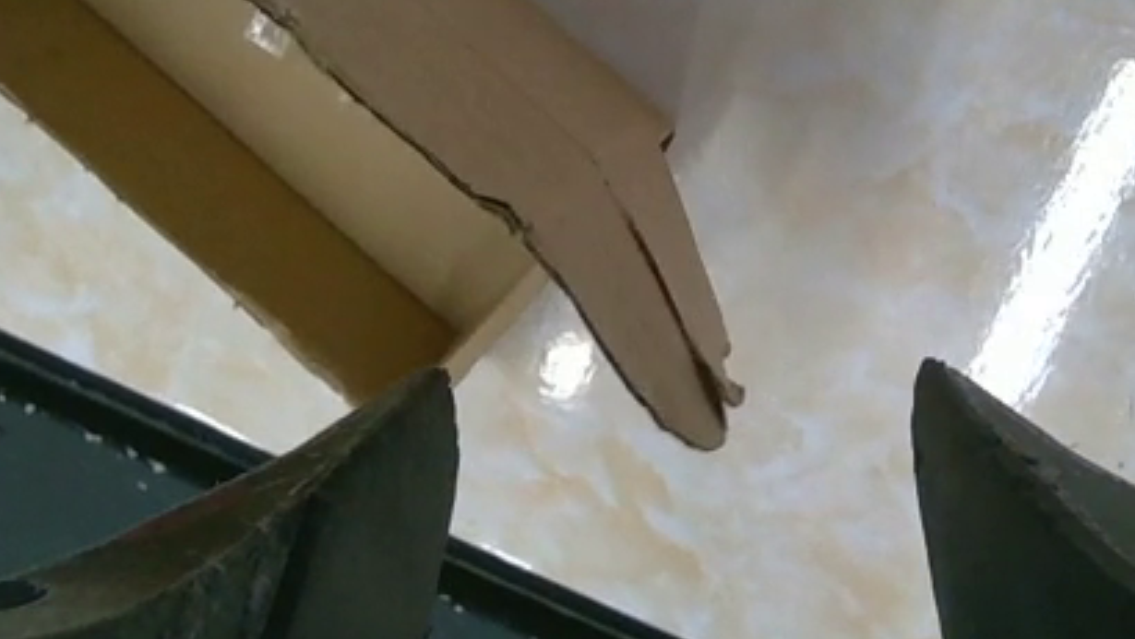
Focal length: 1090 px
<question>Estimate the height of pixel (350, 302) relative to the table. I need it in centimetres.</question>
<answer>2.4</answer>
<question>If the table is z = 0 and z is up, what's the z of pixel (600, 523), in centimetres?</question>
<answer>0.0</answer>
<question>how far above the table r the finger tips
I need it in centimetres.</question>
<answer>14.5</answer>
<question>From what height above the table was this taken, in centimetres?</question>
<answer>28.3</answer>
